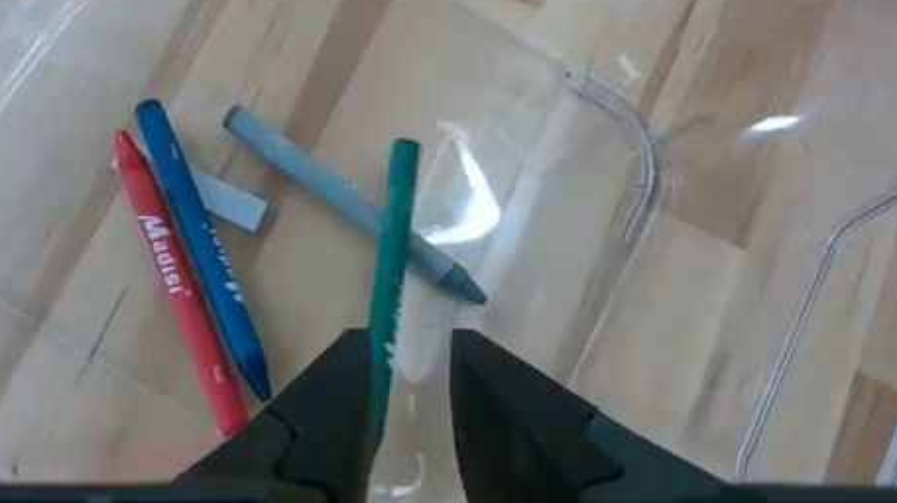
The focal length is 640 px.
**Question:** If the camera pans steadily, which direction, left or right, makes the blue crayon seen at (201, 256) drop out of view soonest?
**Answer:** right

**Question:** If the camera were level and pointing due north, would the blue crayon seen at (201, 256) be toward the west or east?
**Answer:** west

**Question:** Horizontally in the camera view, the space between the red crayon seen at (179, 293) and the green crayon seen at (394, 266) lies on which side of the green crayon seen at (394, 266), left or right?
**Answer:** left

